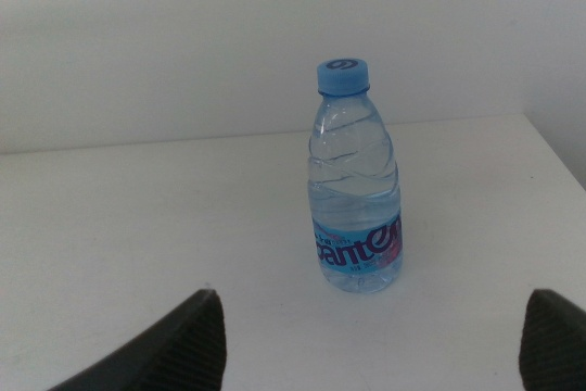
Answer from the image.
Measured from the fingertips, the bottle at (353, 167) is 20.4 centimetres away.
